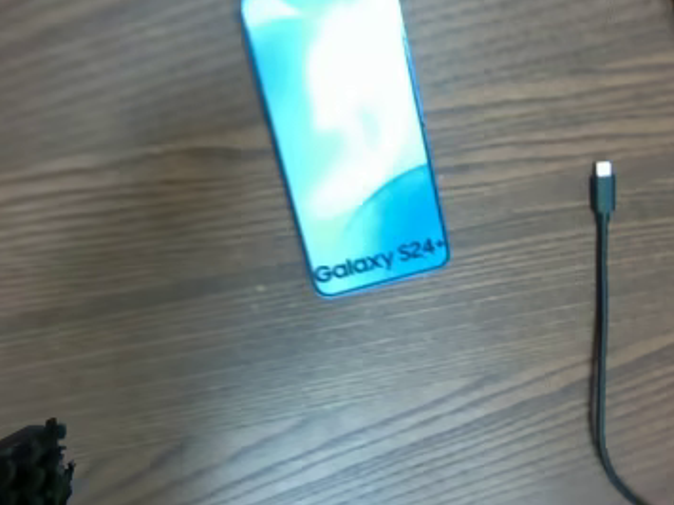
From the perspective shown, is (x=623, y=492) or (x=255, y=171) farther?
(x=623, y=492)

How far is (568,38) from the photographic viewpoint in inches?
12.31

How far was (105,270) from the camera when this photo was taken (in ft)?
1.061

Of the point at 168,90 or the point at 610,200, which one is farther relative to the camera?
the point at 610,200

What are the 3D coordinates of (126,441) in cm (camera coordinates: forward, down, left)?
(34.9, 10.5, 11.7)

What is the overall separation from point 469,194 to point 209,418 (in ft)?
0.625

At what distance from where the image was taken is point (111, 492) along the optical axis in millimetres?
357

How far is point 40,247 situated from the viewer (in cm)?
31.8

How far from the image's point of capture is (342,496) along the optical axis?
371 millimetres

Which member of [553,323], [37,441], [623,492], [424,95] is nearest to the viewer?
[37,441]

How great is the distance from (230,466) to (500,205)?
0.697ft

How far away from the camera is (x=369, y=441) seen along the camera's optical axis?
363 millimetres

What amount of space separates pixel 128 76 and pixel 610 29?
24.6 centimetres

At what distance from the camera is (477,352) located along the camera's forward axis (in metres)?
0.355

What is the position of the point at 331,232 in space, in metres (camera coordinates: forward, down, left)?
(0.320, -0.010, 0.003)

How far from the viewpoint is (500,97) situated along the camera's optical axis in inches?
12.51

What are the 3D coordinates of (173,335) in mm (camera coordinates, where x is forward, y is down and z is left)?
(336, 44, 87)

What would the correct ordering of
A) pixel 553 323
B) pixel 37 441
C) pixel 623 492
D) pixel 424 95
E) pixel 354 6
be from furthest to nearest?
pixel 623 492 > pixel 553 323 > pixel 424 95 > pixel 354 6 > pixel 37 441

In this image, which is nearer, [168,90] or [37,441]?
[37,441]

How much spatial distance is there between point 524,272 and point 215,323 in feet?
0.569

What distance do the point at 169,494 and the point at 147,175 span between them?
0.184 meters

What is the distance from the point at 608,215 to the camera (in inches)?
13.16

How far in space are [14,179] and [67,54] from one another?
0.067 m
